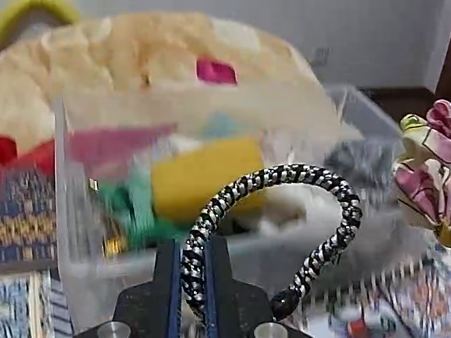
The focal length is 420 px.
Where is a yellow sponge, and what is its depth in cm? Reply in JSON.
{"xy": [188, 179], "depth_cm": 22.4}
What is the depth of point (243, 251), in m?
0.197
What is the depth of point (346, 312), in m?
0.245
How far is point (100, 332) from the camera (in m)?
0.079
